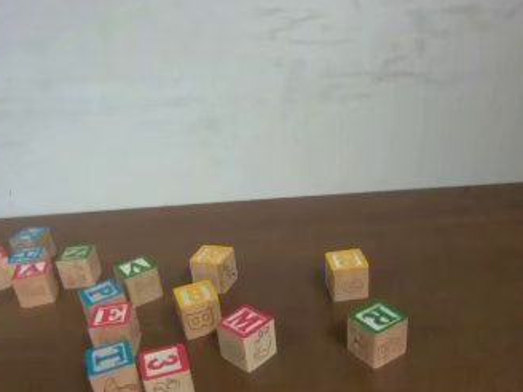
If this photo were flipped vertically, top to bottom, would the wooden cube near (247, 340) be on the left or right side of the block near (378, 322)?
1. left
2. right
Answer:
1.
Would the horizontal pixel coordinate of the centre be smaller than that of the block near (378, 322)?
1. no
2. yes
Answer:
2.
